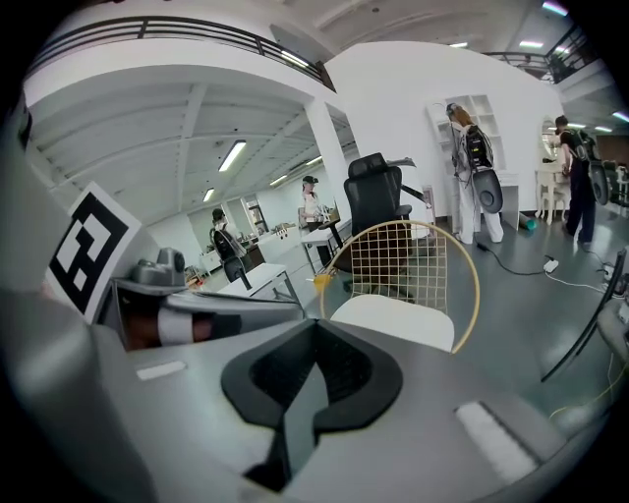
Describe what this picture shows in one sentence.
A fisheye view from a gripper shows a large white-walled room with a black office chair, a yellow-rimmed hoop with a grid, white tables and several people, some wearing backpack-like gear.
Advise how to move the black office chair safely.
Hold it firmly by the backrest or armrests and move it slowly, keeping clear of the cables on the floor.
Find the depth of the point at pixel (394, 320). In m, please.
0.44m.
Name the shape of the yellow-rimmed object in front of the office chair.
Round, like a hoop
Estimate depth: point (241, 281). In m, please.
1.22m or so.
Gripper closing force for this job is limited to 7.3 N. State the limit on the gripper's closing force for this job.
The gripper's closing force is limited to 7.3 N.
